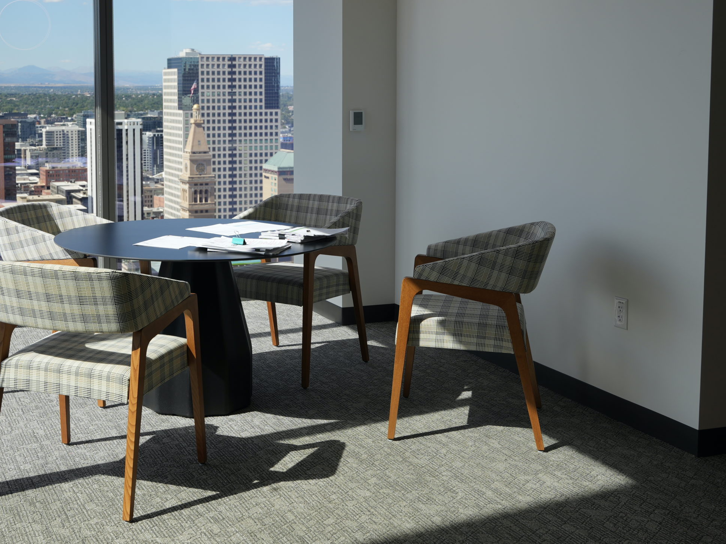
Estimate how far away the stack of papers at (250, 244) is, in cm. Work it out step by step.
Opposite edges: (201, 243), (289, 248)
True size: about 34.1 cm
Apparent size = sqrt((289 - 201)^2 + (248 - 243)^2) = 88 px
Focal length: about 760 px
Distance from the camera = focal length * true size / apparent size = 760 * 34.1 / 88 = 294.5 cm
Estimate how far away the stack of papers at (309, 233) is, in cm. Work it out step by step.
Opposite edges: (262, 233), (345, 233)
True size: about 35.3 cm
Apparent size = 345 - 262 = 83 px
Distance from the camera = focal length * true size / apparent size = 760 * 35.3 / 83 = 323.2 cm
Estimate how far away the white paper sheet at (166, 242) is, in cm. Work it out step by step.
Opposite edges: (134, 244), (208, 239)
True size: about 30.1 cm
Apparent size = sqrt((208 - 134)^2 + (244 - 239)^2) = 74 px
Distance from the camera = focal length * true size / apparent size = 760 * 30.1 / 74 = 309.1 cm
